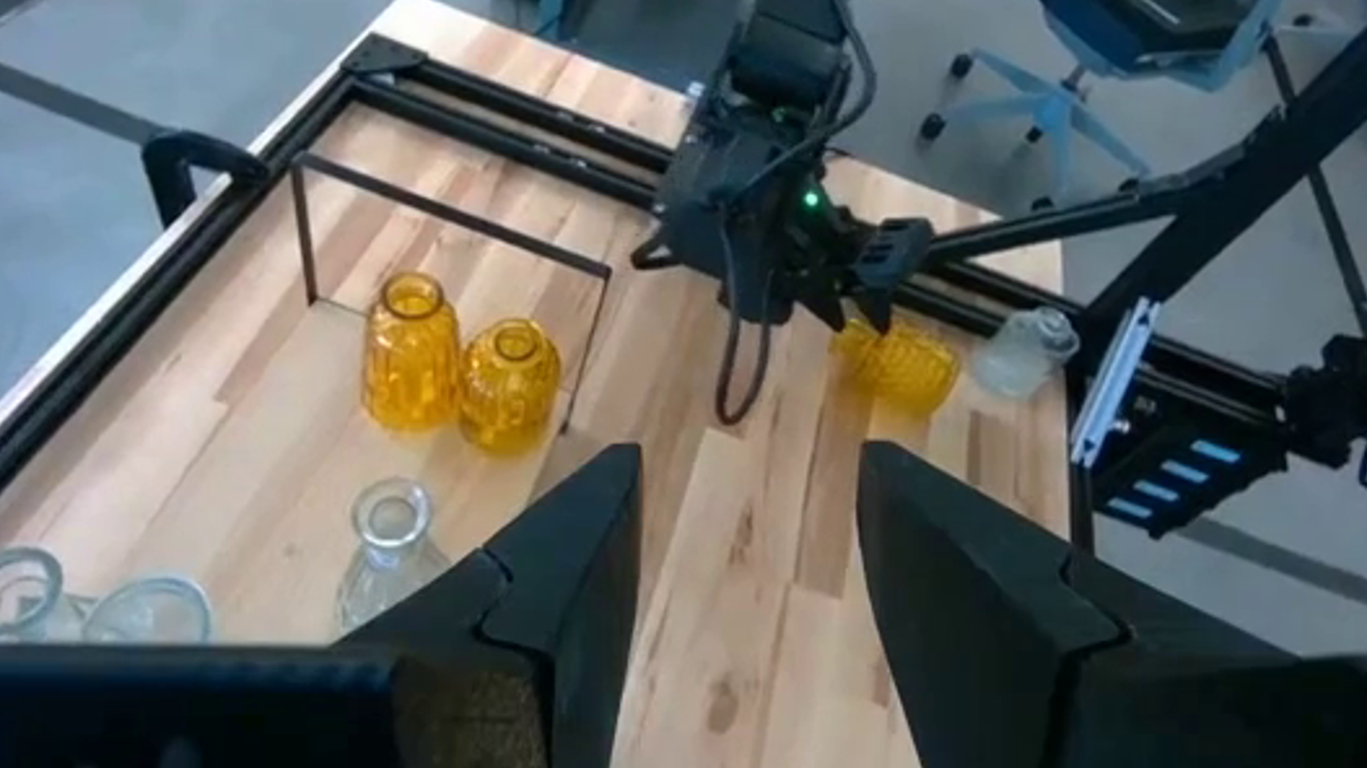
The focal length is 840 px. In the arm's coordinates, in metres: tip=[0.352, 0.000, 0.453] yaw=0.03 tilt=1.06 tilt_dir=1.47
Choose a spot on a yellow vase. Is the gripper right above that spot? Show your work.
Yellow vase: at (411, 351)
Spot straight below the gripper: below the image
Offset right in the image ≈ -0.104 m
Offset up in the image ≈ 0.256 m
Image right, in the arm's axes = (cos(yaw), sin(yaw)) = (cos(0.03), sin(0.03)) = (1.000, 0.030)
Image up, in the arm's axes = (-sin(yaw), cos(yaw)) = (-0.030, 1.000)
Move = offset right × image right + offset up × image up = -0.104 × (1.000, 0.030) + 0.256 × (-0.030, 1.000) = (-0.112, 0.253) m
Goal = tip + move = (0.352, 0.000) + (-0.112, 0.253) = (0.240, 0.253) m
Length of the move = √((-0.112)² + 0.253²) = 0.277 m
Lined up (within 0.02 m)? 0.277 ≥ 0.02, so no
